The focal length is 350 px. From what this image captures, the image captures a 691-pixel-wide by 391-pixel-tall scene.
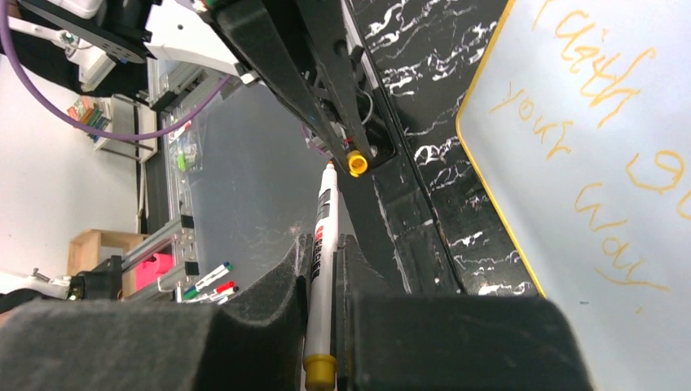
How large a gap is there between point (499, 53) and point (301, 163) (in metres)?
0.382

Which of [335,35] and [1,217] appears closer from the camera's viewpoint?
[335,35]

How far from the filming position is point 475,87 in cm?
38.6

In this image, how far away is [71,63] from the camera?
4.108ft

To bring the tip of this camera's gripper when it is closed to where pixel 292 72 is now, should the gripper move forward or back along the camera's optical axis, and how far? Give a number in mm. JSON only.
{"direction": "forward", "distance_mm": 39}

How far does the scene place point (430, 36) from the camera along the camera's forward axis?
53.3 centimetres

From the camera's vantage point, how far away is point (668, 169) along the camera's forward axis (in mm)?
212

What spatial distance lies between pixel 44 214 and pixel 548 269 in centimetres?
240.8

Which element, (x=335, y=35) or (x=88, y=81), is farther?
(x=88, y=81)

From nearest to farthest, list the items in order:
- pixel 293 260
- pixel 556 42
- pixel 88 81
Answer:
pixel 293 260 → pixel 556 42 → pixel 88 81

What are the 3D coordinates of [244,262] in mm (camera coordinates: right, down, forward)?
(-193, 120, 667)

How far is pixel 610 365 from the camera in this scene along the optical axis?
29.9 centimetres

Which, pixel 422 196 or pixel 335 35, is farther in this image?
pixel 422 196

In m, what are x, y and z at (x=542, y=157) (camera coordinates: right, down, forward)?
(0.176, -0.037, 0.315)

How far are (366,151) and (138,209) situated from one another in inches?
101.00

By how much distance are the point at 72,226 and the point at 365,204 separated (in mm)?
2146

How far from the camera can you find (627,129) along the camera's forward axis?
0.231 meters

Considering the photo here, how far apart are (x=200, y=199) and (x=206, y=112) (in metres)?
0.214

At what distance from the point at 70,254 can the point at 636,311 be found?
7.800ft

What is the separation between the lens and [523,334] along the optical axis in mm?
32

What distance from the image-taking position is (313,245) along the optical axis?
12.6cm

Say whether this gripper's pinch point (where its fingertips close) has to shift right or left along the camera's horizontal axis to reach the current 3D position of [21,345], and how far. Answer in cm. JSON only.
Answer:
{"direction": "left", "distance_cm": 2.1}

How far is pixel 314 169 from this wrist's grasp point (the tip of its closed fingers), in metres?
0.470

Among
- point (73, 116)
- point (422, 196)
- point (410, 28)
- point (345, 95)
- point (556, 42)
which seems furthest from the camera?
point (73, 116)

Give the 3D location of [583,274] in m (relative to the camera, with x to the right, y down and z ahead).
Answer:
(0.206, 0.065, 0.304)

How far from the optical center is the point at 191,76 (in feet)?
2.922

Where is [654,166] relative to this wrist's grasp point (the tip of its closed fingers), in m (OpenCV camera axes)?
(0.202, -0.038, 0.070)
